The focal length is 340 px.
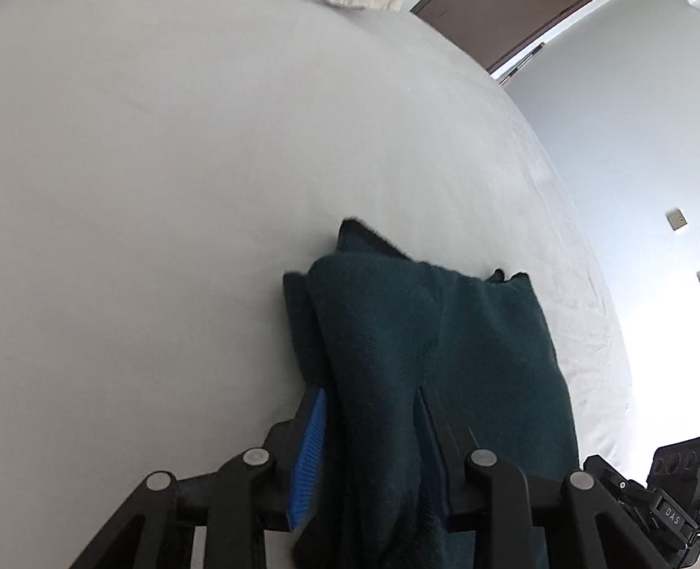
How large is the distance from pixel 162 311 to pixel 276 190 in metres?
0.117

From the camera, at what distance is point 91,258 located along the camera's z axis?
0.135 m

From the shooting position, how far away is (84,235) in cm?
13.6

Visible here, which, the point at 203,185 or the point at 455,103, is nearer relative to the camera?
the point at 203,185

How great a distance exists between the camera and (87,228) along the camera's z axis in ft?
0.453

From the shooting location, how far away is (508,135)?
739 mm

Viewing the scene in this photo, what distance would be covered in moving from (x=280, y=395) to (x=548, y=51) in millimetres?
2787

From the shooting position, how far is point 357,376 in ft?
0.518

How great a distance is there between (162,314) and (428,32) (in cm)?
126.6

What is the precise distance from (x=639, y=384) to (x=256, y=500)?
1.671 m

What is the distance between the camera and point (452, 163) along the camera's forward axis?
42.2cm

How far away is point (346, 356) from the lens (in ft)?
0.532

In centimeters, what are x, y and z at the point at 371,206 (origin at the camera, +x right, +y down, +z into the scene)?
(1.8, -6.5, 27.7)

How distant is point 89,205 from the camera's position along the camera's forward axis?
0.143 meters

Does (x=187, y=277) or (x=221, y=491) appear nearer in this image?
(x=221, y=491)

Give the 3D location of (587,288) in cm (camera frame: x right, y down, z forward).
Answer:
(49.9, 0.2, 58.2)

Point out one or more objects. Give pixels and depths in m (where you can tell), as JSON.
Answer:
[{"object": "dark green knitted garment", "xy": [478, 355]}, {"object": "white bed sheet", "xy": [149, 201], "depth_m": 0.167}]
